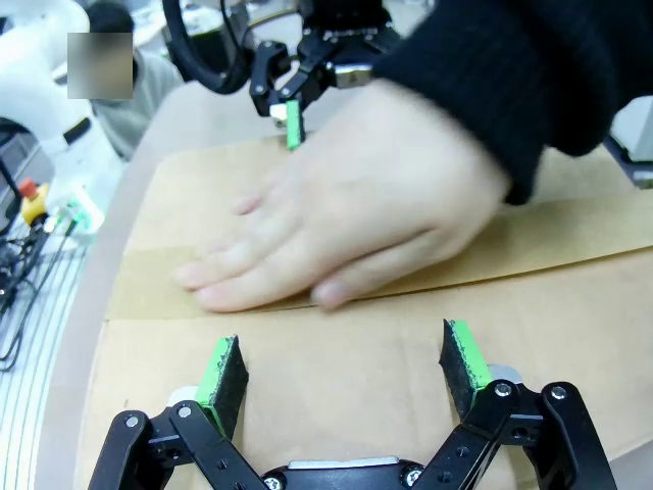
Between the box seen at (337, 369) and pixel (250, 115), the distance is 43.4 centimetres.
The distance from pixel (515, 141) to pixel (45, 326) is 64.2 centimetres.
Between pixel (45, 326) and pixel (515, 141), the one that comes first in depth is pixel (515, 141).
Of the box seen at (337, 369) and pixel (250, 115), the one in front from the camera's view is the box seen at (337, 369).
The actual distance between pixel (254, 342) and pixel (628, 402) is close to 16.4 centimetres.
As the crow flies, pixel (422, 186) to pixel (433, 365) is 7.0 centimetres.
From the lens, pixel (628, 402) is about 10.8 centimetres away.
